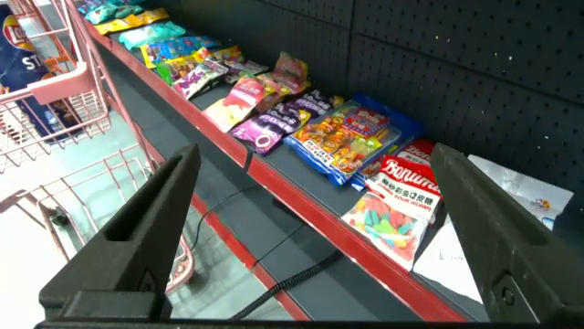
viewer distance to the candy bags at (351, 137):
59.1 centimetres
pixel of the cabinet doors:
cabinet doors not visible
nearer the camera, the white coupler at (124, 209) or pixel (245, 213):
no white coupler visible
